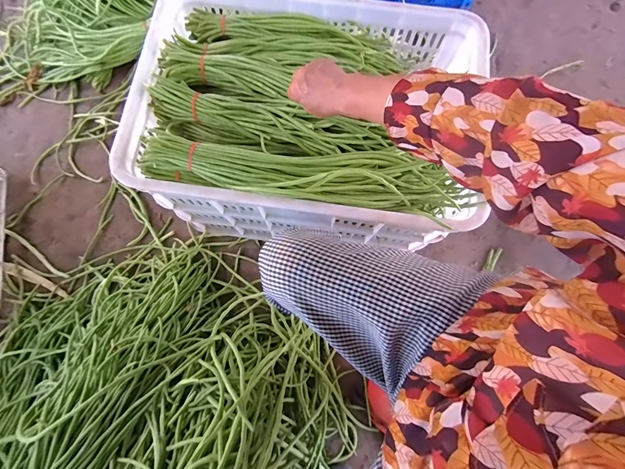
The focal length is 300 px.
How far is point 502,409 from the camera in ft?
0.664

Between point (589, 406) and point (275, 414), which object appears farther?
point (275, 414)

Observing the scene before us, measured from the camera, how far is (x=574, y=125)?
20.6 cm

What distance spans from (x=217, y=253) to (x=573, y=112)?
28.31 inches

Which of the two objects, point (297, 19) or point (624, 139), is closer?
point (624, 139)

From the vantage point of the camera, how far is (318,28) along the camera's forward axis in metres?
0.582

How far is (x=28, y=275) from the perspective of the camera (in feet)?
2.424

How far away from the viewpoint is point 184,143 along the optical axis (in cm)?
46.9

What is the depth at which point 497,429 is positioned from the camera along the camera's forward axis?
19.4 cm

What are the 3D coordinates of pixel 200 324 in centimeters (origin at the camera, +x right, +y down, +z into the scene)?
(-24.7, 19.9, 66.7)

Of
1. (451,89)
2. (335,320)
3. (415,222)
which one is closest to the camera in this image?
(451,89)

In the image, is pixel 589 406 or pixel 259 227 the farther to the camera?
pixel 259 227

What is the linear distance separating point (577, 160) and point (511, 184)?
0.162 ft

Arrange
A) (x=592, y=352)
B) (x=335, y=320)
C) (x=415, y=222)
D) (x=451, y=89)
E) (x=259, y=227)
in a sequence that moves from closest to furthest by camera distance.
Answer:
(x=592, y=352) < (x=451, y=89) < (x=335, y=320) < (x=415, y=222) < (x=259, y=227)

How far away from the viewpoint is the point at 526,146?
22.6 centimetres

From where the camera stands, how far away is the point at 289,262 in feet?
1.123

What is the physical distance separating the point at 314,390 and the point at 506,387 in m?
0.564

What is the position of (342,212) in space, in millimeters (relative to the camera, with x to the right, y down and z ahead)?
(47, -34, 479)

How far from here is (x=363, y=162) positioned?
0.493 m

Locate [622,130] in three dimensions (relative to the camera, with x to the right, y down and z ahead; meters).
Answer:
(0.189, -0.064, 0.185)

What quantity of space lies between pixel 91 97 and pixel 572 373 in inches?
44.04

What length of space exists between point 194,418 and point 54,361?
1.168 feet

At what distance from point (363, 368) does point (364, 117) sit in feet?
1.055
